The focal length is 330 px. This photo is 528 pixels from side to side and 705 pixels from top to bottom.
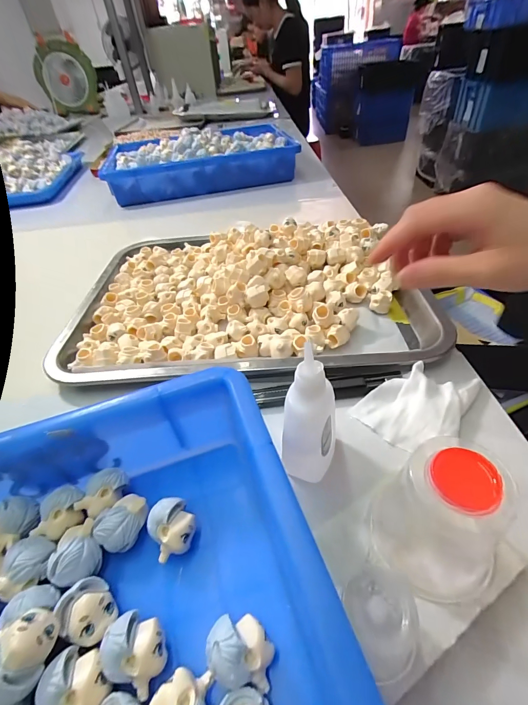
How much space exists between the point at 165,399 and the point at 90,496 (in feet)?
0.230

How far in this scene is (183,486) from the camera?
0.697ft

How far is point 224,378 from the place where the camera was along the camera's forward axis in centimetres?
19.5

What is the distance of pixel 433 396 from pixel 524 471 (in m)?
0.064

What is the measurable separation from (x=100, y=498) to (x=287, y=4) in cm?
234.8

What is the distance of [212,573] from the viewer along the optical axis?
0.176m

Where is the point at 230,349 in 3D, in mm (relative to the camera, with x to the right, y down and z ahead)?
(-28, -3, 284)

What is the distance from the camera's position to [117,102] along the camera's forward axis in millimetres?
1351

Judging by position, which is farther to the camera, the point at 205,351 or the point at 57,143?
the point at 57,143

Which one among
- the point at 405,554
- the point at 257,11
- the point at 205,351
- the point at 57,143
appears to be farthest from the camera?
the point at 257,11

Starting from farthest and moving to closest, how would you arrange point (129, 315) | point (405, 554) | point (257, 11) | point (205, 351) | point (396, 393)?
point (257, 11) → point (129, 315) → point (205, 351) → point (396, 393) → point (405, 554)

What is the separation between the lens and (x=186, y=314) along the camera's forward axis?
321 mm

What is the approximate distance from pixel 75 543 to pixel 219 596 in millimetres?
79

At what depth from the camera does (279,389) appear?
0.859ft

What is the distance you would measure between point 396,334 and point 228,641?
257 millimetres

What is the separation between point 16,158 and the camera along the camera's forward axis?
2.422ft

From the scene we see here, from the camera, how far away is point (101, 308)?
0.347m

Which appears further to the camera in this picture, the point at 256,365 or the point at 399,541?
the point at 256,365

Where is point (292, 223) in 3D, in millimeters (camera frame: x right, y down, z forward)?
(34, -151, 393)

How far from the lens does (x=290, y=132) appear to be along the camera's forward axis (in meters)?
1.001

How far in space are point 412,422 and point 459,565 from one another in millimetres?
84

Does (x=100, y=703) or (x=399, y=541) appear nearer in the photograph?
(x=100, y=703)

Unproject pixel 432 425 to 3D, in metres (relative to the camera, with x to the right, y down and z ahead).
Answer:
(0.112, 0.048, 0.221)
